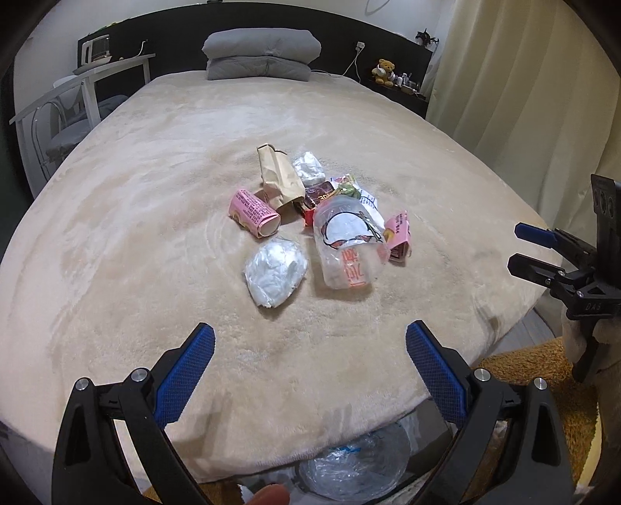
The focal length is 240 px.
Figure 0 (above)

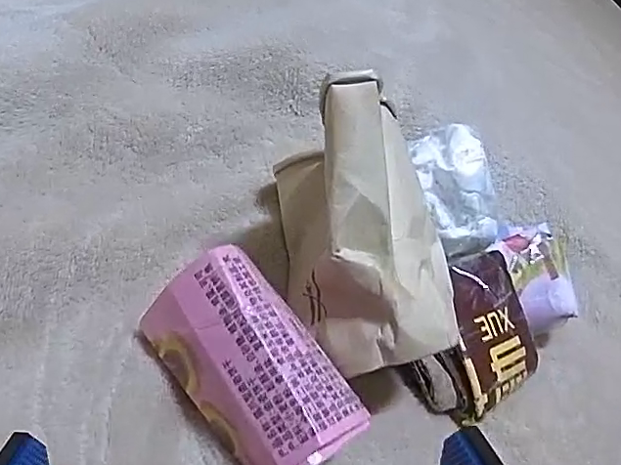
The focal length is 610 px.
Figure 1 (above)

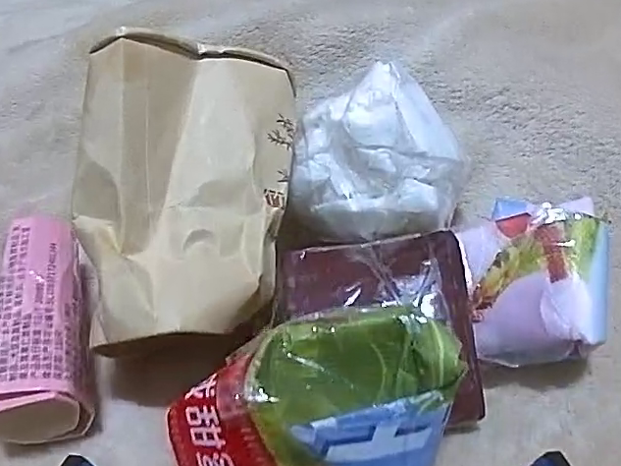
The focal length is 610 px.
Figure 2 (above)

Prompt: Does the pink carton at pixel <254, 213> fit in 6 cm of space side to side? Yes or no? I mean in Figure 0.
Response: Yes.

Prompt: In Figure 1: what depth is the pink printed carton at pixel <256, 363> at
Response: Estimated at 15 cm.

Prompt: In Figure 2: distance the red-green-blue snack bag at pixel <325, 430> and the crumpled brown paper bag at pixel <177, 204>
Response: It's about 7 cm.

